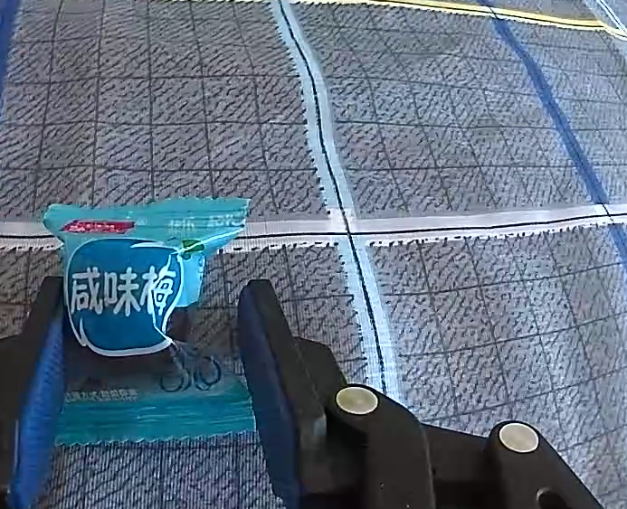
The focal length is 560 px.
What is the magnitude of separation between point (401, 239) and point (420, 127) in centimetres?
4.6

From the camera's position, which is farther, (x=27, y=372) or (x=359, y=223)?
(x=359, y=223)

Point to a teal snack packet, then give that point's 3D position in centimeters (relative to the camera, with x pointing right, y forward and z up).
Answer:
[134, 289], at (-3.2, 9.7, -0.7)

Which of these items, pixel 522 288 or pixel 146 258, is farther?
pixel 522 288

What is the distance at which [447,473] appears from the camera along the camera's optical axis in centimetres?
7.7

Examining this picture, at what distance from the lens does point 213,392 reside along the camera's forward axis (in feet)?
0.351

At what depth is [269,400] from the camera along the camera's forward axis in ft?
0.302

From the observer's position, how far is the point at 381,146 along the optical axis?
17.2 cm

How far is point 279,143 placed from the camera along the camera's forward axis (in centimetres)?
16.2

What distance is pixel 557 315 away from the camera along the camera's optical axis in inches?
6.19

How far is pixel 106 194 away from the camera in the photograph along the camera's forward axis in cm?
13.9

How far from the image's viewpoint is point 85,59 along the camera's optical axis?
161 mm

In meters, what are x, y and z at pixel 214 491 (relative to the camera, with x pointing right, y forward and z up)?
(-0.018, 0.112, -0.052)

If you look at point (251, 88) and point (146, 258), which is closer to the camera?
point (146, 258)

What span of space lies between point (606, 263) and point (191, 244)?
0.466 feet

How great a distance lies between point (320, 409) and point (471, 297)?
0.270 feet

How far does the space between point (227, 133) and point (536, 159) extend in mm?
110

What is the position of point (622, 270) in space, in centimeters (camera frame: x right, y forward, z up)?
(10.9, 17.2, -1.1)
